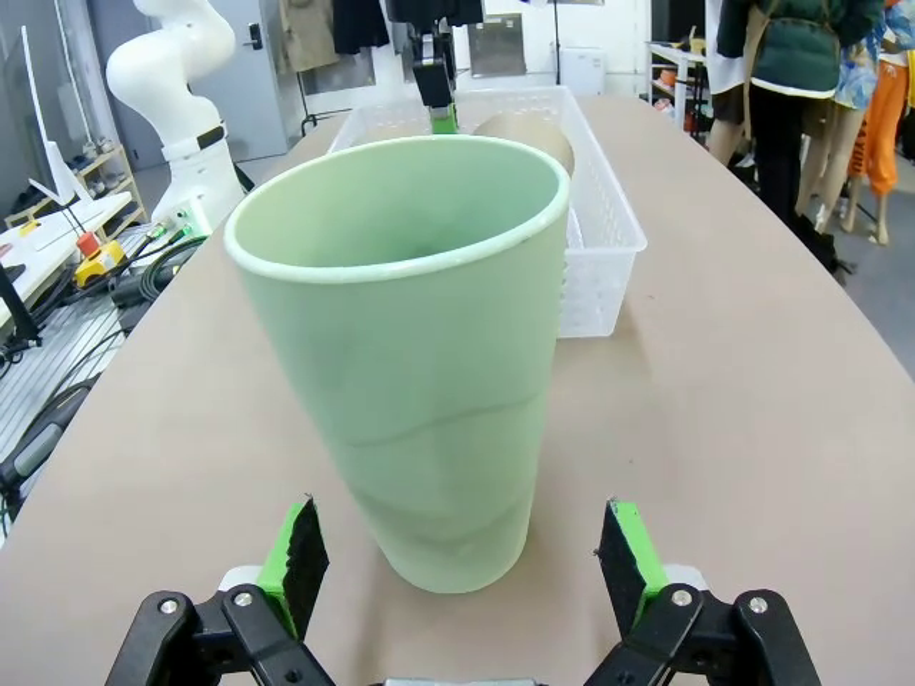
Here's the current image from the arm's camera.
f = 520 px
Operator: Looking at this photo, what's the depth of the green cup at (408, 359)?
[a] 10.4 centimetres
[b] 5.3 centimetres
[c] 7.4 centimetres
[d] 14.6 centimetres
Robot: a
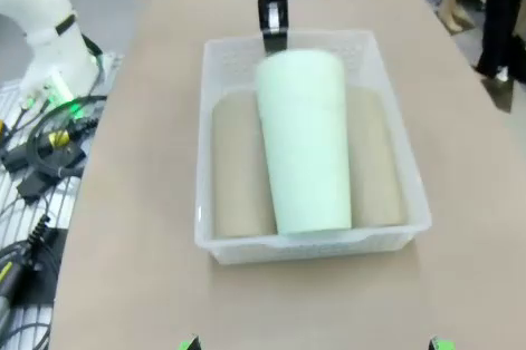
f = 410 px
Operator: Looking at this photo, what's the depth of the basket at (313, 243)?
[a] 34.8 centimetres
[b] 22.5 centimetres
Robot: a
